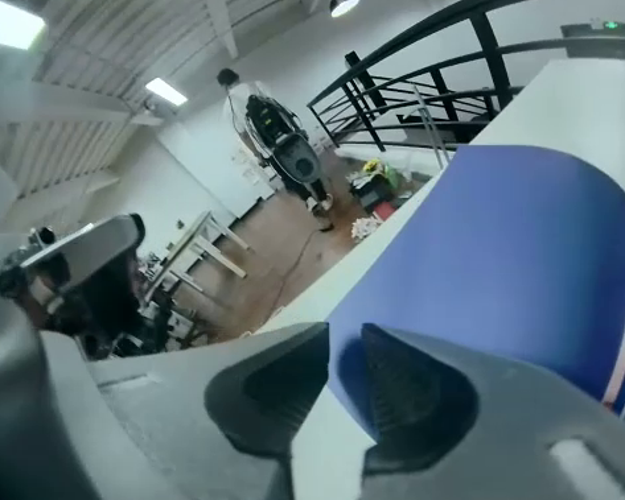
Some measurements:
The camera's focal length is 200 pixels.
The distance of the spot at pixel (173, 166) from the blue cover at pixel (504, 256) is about 4.84 m.
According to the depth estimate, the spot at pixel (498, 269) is 0.09 m from the camera.
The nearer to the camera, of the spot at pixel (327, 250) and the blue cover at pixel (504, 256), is the blue cover at pixel (504, 256).
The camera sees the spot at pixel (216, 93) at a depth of 3.06 m.
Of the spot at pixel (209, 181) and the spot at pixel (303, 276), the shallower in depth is the spot at pixel (303, 276).
